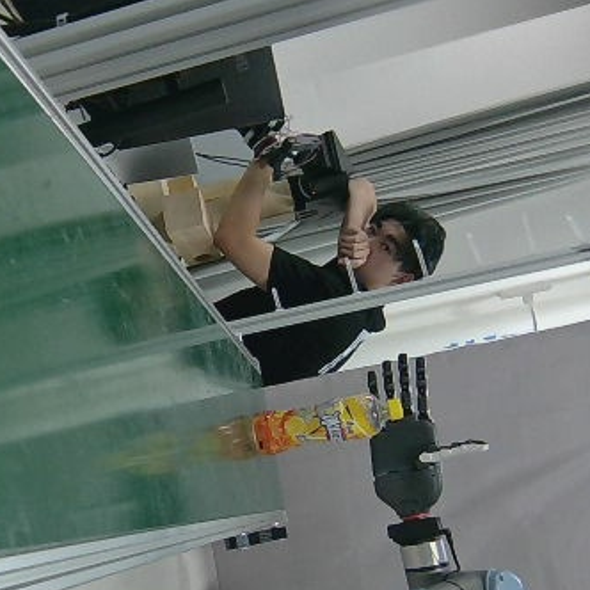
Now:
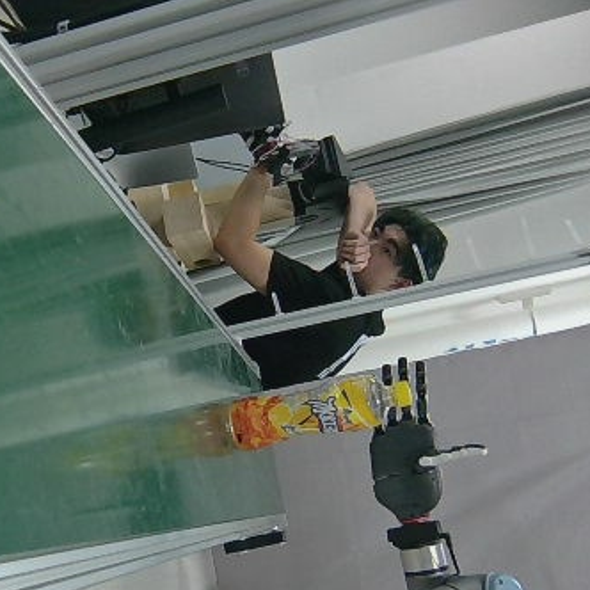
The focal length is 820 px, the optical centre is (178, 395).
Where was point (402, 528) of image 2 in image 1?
[402, 525]
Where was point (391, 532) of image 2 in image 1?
[392, 528]
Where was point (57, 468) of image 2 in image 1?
[56, 463]
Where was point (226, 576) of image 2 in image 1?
[226, 572]
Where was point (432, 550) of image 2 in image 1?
[432, 546]
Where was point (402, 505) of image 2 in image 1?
[402, 501]
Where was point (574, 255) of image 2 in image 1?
[575, 250]
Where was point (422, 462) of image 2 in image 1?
[422, 459]
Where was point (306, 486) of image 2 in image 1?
[306, 482]
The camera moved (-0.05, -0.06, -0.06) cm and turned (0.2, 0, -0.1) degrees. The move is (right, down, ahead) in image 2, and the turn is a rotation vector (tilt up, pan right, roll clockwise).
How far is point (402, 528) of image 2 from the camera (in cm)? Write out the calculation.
Match in image 1: (402, 525)
Lens distortion: small
Corrected for the turn = (402, 525) rotated by (-0.2, 0, 0.1) degrees = (402, 528)
Disparity in x = 402 - 402 = 0 px, too small to triangulate
Depth by eye ≈ 136.4 cm
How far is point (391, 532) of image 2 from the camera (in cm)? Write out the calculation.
Match in image 1: (392, 528)
Lens distortion: small
Corrected for the turn = (392, 528) rotated by (-0.2, 0, 0.1) degrees = (392, 531)
Disparity in x = 392 - 391 = 1 px, too small to triangulate
Depth by eye ≈ 137.8 cm
